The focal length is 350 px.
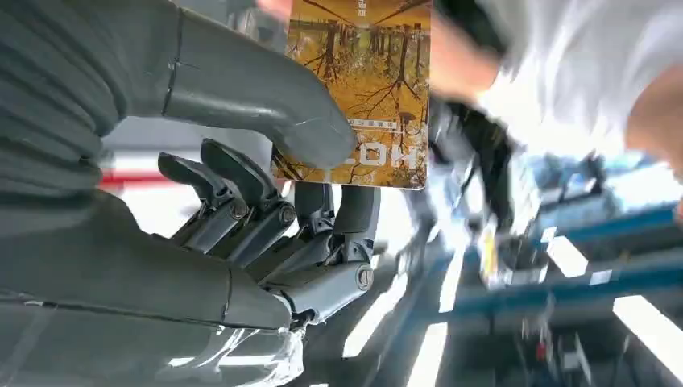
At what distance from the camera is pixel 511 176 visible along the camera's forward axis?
1.72 m

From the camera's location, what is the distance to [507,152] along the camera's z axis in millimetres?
1710

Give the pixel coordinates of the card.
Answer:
[363, 81]
